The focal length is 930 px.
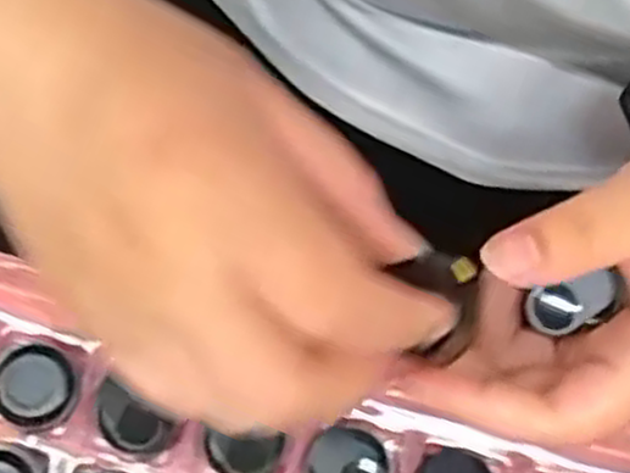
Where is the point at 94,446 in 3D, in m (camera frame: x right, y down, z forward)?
(-0.075, 0.073, 0.326)

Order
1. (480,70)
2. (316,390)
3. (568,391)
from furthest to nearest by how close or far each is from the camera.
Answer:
(480,70) → (568,391) → (316,390)

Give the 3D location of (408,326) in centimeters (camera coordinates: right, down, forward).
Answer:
(2.3, 2.2, 22.4)

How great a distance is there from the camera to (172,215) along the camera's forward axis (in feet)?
0.693

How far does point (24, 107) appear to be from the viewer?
8.99 inches

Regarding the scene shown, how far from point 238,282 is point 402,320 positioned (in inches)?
1.65

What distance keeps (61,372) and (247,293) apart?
142mm

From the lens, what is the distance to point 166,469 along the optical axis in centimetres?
32.1

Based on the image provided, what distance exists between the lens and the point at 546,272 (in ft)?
0.788

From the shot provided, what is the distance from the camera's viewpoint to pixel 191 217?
8.31 inches

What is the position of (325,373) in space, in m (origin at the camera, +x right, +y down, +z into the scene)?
(0.003, 0.031, 0.211)

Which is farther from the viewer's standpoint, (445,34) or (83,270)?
(445,34)

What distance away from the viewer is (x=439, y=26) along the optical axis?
400mm

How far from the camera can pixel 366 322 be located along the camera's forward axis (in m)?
0.217

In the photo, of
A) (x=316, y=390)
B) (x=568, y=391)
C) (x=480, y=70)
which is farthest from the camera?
(x=480, y=70)

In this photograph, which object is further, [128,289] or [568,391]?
[568,391]

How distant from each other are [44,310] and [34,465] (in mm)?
53

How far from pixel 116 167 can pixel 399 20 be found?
0.721 feet

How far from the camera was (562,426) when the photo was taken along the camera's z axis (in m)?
0.241

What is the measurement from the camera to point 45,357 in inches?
12.90

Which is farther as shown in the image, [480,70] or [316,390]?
[480,70]

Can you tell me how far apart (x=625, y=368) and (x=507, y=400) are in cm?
3.2

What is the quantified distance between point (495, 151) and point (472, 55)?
0.043 metres
